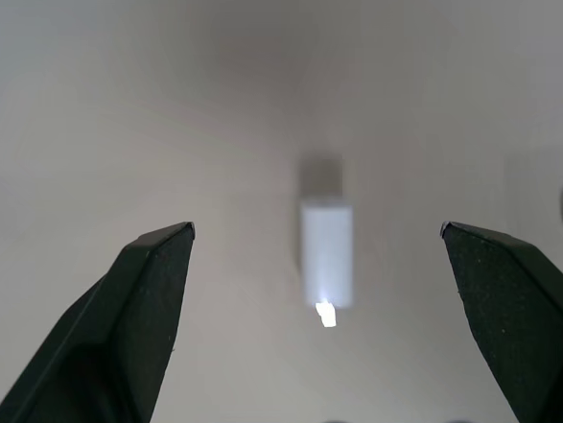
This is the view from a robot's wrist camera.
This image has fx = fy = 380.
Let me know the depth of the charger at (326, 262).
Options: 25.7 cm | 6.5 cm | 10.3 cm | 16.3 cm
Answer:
16.3 cm
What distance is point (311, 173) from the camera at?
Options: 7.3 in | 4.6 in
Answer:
7.3 in
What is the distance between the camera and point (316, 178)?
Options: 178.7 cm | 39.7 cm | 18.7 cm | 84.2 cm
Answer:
18.7 cm
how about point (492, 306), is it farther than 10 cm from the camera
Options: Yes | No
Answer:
No
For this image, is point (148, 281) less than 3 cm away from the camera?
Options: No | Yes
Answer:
No
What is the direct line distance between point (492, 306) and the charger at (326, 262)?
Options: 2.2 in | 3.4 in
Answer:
3.4 in
